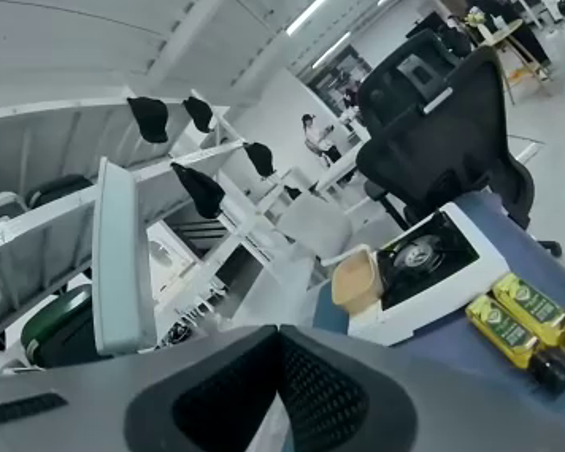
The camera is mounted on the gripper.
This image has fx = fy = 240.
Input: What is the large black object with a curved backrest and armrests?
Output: An office chair
Input: What is the depth separation between the point at x=454, y=141 and the point at x=167, y=192, the farther of the two in cm? Tell me briefly.
Output: That's about 65 centimeters.
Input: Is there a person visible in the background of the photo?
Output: Yes, a person is visible in the background.
Input: depth from camera for the point at x=199, y=97
I need it in cm. Tell me briefly.
Output: About 155 centimeters.
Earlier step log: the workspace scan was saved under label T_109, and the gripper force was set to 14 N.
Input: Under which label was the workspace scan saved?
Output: T_109
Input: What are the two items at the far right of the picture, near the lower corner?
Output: Two bottles of yellow liquid
Input: What's the depth of the stove at x=426, y=262 in this frame in cm? Tell me briefly.
Output: Roughly 46 centimeters from the viewpoint.
